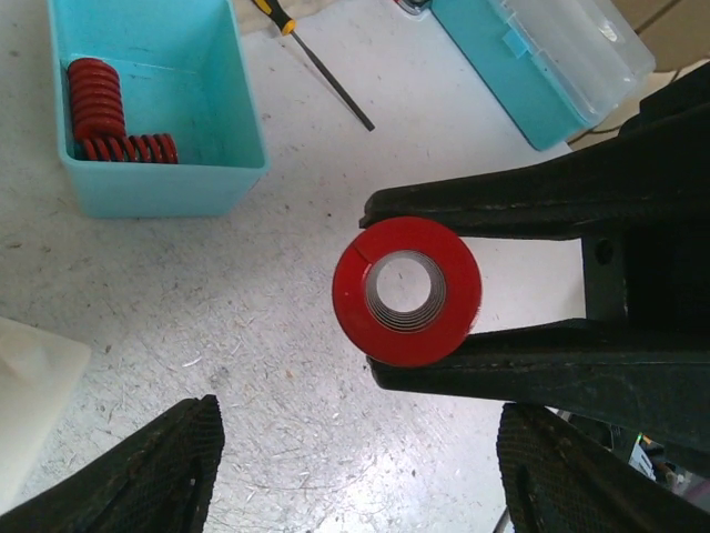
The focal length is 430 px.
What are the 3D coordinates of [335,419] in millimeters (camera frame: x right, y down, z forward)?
(-18, 102, 301)

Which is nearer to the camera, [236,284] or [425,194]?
[425,194]

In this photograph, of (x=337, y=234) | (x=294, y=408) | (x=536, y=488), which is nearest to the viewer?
(x=536, y=488)

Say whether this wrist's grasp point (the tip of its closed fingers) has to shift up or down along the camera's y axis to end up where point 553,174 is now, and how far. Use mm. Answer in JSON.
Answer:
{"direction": "up", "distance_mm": 52}

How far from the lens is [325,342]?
319 mm

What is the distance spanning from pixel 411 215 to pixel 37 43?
0.34 metres

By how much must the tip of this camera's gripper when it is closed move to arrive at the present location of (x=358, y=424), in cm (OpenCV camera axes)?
(-0.3, 7.5, 21.2)

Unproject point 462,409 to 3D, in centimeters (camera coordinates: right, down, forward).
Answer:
(8.3, 11.3, 35.7)

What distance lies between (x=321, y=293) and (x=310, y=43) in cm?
26.5

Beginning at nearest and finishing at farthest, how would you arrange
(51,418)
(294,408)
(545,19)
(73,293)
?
(51,418), (73,293), (294,408), (545,19)

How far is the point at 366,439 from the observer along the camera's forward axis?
12.08 inches

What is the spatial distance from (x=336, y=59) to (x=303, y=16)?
0.180ft

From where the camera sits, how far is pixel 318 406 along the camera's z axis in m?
0.30

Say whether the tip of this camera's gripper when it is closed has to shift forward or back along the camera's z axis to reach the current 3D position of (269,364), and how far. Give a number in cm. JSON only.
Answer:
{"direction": "forward", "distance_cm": 19.7}

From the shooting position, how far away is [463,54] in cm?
56.9

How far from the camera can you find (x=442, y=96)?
0.51 m

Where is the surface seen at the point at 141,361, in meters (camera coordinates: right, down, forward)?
(-0.131, 0.053, 0.256)

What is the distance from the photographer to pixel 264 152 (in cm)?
26.3

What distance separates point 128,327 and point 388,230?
23.3 cm

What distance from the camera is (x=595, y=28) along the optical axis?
47.7 centimetres

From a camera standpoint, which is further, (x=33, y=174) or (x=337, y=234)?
(x=337, y=234)

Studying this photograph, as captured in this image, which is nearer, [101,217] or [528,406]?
[528,406]

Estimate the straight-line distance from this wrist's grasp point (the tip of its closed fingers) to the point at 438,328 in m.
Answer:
0.03

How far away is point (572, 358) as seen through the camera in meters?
0.08

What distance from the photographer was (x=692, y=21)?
0.52 metres

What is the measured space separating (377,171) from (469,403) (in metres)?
0.23

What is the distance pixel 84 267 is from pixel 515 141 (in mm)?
500
